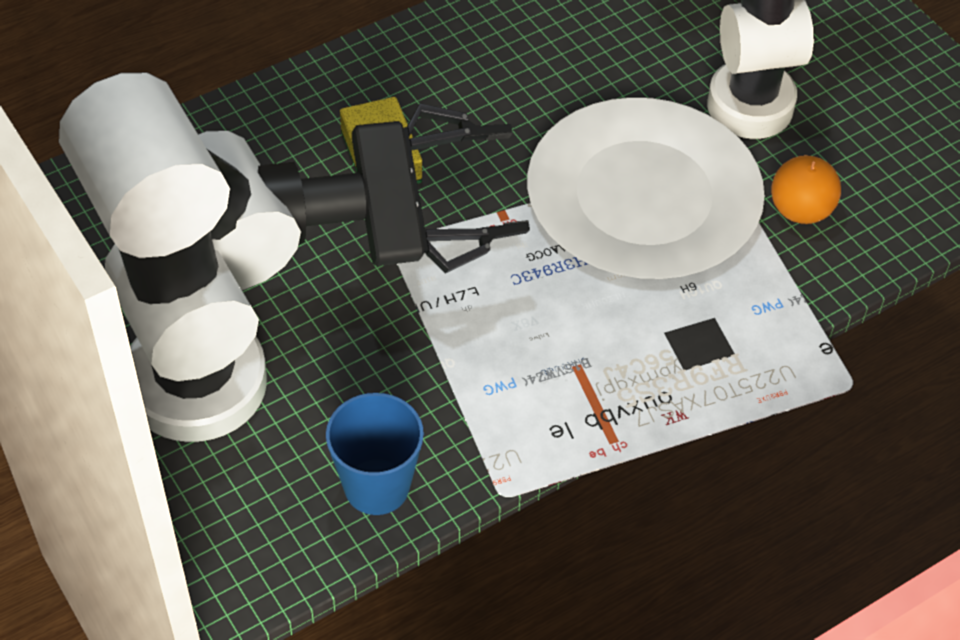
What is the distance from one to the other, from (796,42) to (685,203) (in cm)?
20.4

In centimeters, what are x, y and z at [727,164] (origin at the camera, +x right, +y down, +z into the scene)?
(26.7, -16.8, 186.9)

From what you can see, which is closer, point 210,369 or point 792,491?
point 210,369

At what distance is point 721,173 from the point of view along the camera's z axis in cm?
186.4

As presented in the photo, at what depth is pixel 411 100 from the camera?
6.329 feet

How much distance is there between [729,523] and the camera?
2.500 meters

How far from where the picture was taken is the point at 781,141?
190.8cm

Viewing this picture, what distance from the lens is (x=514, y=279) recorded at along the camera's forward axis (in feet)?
5.851

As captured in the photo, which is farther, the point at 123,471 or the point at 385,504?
the point at 385,504

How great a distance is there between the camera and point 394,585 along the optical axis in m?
2.427

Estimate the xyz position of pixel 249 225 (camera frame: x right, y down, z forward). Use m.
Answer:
(-0.211, -0.086, 1.581)

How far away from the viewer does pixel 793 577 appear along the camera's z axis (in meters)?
2.451

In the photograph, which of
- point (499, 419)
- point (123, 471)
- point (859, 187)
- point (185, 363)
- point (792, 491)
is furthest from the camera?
point (792, 491)

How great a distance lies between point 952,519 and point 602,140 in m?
0.965

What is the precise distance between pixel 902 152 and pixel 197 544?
2.887ft

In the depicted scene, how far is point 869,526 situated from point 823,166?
0.863 metres

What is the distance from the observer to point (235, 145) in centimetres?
163.2

